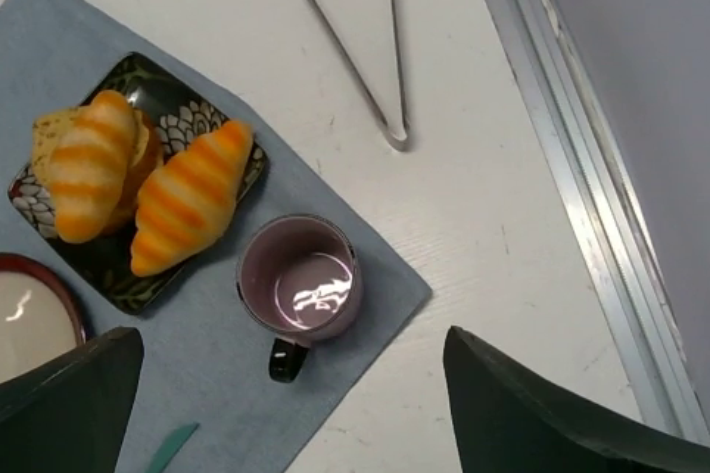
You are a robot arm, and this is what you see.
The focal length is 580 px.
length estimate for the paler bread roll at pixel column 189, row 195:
5 inches
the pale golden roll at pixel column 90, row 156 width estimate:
2 inches
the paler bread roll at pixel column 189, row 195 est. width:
3 inches
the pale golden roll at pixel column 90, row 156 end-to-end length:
5 inches
